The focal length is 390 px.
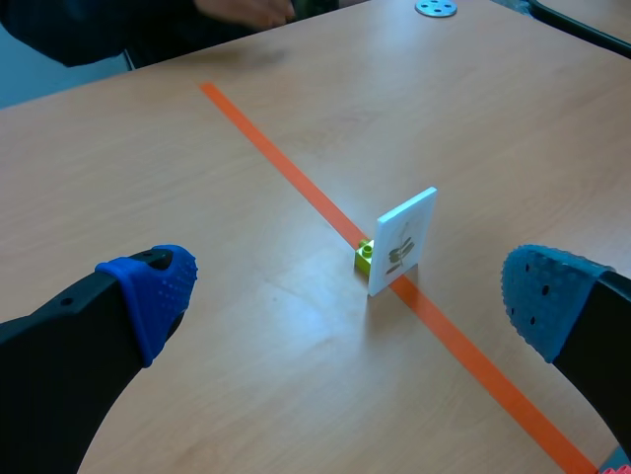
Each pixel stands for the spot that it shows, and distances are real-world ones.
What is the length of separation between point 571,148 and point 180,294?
0.514 metres

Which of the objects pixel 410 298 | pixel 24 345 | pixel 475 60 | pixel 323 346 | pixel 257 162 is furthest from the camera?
pixel 475 60

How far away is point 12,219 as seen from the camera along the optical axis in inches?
15.04

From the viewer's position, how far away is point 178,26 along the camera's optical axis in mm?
615

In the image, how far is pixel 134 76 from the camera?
21.09 inches

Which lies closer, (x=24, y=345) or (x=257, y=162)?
(x=24, y=345)

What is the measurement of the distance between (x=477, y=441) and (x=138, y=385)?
251 millimetres

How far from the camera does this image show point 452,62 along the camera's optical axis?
1.885ft

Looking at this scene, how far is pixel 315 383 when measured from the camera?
29.5 cm

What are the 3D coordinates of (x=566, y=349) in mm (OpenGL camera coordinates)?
(57, -24, -89)

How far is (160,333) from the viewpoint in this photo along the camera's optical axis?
0.096m

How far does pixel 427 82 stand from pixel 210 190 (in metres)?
0.342

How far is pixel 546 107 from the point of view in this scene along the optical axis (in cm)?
51.2

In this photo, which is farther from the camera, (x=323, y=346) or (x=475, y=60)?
(x=475, y=60)

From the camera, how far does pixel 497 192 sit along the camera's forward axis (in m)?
0.418

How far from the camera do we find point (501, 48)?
1.976ft

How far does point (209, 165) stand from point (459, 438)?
0.356m

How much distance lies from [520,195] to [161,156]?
1.313 ft

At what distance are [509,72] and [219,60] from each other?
1.392 feet

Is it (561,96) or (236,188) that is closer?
(236,188)

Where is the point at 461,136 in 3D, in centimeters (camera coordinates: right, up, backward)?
(17.5, 13.2, -47.2)

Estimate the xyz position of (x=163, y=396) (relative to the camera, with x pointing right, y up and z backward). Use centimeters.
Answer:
(-11.6, -11.3, -28.7)

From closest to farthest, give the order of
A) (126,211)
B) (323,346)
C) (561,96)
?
1. (323,346)
2. (126,211)
3. (561,96)
